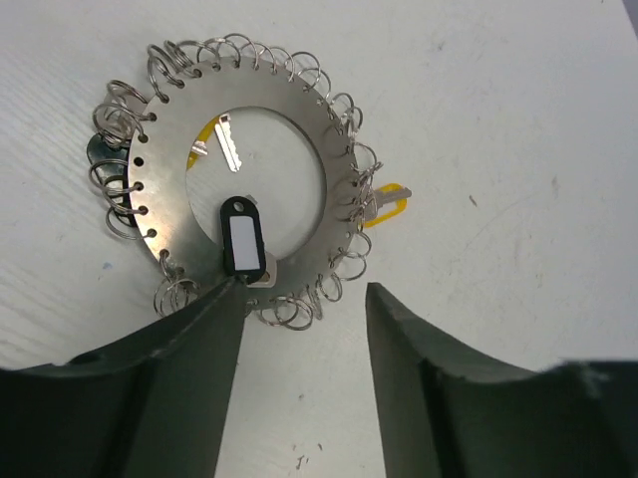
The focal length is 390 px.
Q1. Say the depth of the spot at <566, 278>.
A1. About 40.7cm.

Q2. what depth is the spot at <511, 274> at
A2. About 35.7cm.

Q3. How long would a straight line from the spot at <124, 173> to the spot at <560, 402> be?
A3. About 19.9cm.

